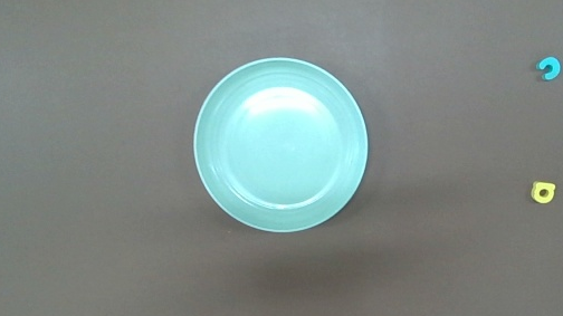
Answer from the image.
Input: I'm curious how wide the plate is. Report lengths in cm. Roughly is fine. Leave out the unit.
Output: 20
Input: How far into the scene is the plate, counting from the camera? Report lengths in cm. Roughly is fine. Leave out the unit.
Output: 51
